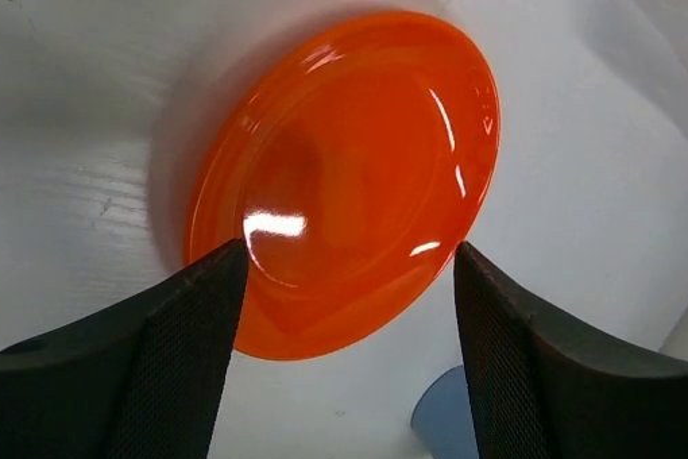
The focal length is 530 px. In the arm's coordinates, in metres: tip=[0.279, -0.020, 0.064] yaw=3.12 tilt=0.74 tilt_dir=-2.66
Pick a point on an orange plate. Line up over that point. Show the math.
Orange plate: at (348, 169)
Spot straight below the gripper: (262, 178)
Gap right in the picture ≈ 0.039 m
Gap up in the picture ≈ -0.011 m
Picture right, in the arm's axes = (cos(yaw), sin(yaw)) = (cos(3.12), sin(3.12)) = (-1.000, 0.022)
Picture up, in the arm's axes = (-sin(yaw), cos(yaw)) = (-0.022, -1.000)
Move = gap right × picture right + gap up × picture up = 0.039 × (-1.000, 0.022) + (-0.011) × (-0.022, -1.000) = (-0.039, 0.012) m
Goal = tip + move = (0.279, -0.020) + (-0.039, 0.012) = (0.240, -0.008) m
Length of the move = √((-0.039)² + 0.012²) = 0.041 m
Lined up before the move (within 0.02 m)? 0.041 ≥ 0.02, so no
